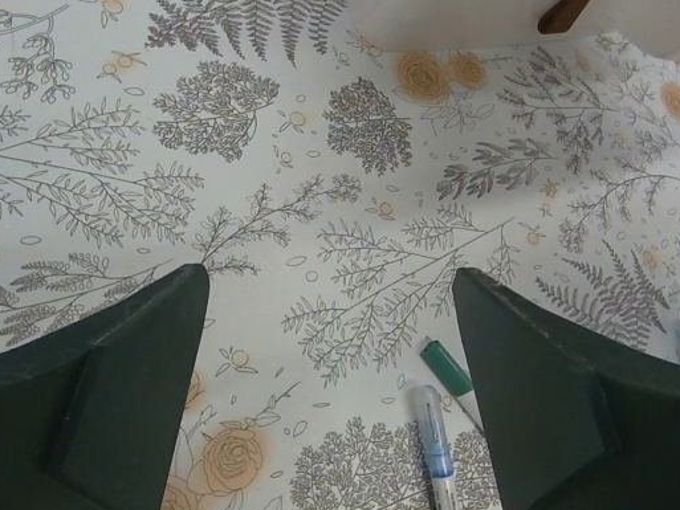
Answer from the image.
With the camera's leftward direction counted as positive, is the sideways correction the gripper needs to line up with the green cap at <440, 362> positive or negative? negative
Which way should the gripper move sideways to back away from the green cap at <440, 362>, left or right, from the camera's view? left
